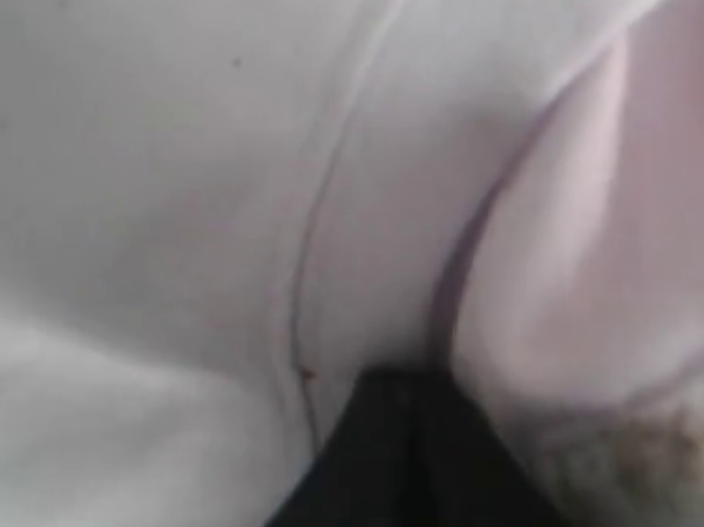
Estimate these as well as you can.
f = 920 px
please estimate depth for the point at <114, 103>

About 108 mm.

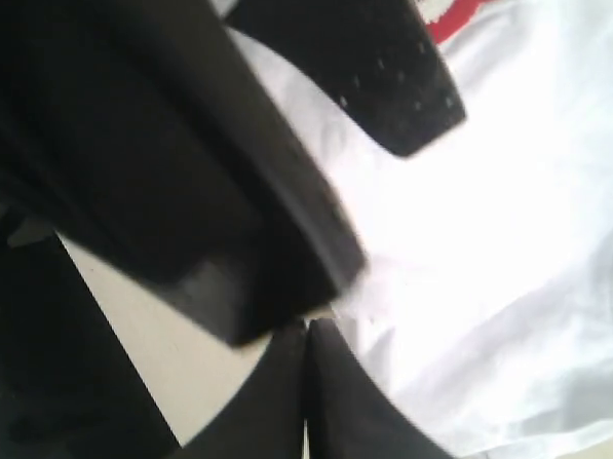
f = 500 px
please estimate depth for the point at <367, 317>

About 290 mm.

